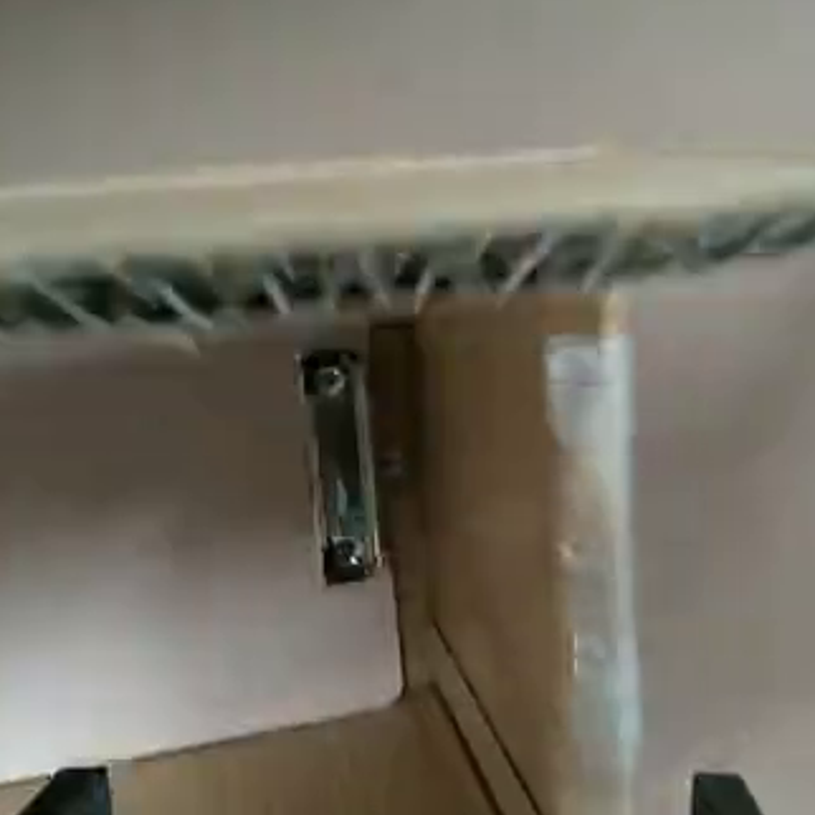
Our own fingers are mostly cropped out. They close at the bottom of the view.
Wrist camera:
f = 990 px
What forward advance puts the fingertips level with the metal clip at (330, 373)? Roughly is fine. 251 millimeters
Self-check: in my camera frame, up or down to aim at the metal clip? up
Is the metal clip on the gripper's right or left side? left
